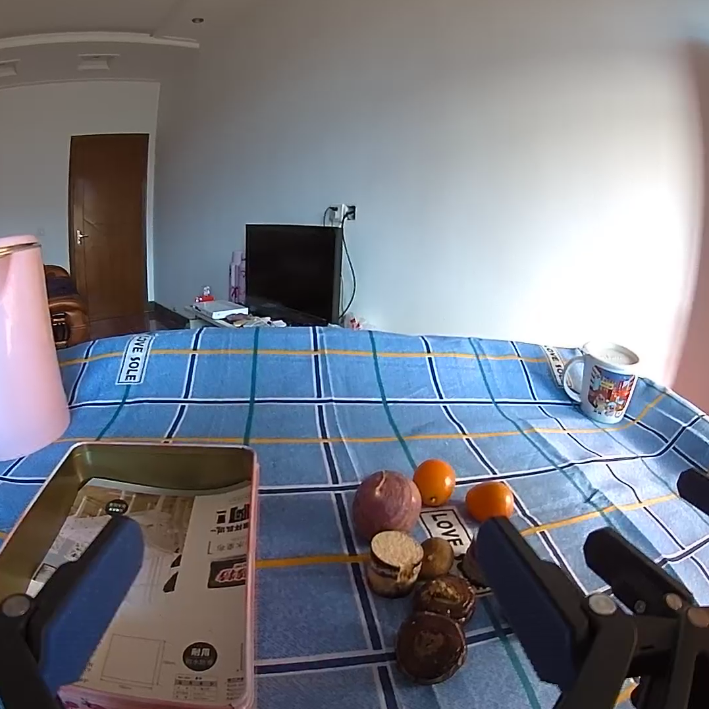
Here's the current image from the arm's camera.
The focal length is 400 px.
1. If a background remover erased everything farther away than the nearer of the dark brown round fruit seen at (386, 501) and the printed mug, would the dark brown round fruit seen at (386, 501) survive?
yes
2. If this photo were rotated 180 degrees, would the printed mug end up left of centre?
yes
3. Which way does the printed mug slide in the picture if it's pulled toward the dark brown round fruit seen at (386, 501), left or right?
left
4. Pulled directly away from the camera, would the printed mug lead the way ahead of the dark brown round fruit seen at (386, 501)?
yes
5. With scissors working down from the picture's top, which of the dark brown round fruit seen at (386, 501) or the printed mug do they reach first?
the printed mug
